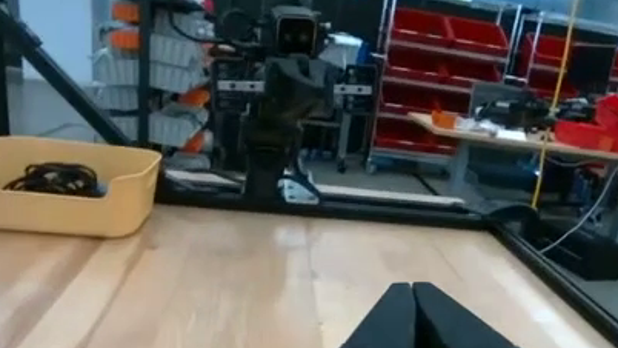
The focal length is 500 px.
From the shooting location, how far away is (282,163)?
72.2 centimetres

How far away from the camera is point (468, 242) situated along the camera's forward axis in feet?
2.27

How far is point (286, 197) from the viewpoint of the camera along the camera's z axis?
2.391 feet

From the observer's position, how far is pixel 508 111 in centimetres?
263.6

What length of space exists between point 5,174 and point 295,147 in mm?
358

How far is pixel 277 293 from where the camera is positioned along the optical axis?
49.3 cm

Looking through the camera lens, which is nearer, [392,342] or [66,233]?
[392,342]

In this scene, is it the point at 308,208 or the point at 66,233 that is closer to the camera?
the point at 66,233

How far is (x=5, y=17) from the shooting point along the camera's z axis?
648mm

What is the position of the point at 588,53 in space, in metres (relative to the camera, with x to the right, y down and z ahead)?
(2.087, -0.906, 3.598)

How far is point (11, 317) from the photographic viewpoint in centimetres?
41.3

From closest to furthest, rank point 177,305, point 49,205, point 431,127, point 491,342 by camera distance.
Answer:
point 491,342, point 177,305, point 49,205, point 431,127

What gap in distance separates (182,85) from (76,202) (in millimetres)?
2152

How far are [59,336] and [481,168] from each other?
302.0 cm

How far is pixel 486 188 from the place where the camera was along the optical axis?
3.18 m

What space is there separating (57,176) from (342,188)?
444 mm

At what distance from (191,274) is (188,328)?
10.2 cm

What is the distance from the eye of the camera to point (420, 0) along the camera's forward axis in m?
4.26

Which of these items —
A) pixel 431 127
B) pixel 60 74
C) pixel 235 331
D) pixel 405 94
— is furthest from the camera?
pixel 405 94

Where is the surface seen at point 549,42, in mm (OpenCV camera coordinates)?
(2092, -1143, 4226)

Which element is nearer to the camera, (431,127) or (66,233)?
(66,233)

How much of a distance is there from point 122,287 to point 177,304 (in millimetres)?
61

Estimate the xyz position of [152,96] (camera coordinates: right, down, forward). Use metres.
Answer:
(-0.774, -0.383, 2.635)
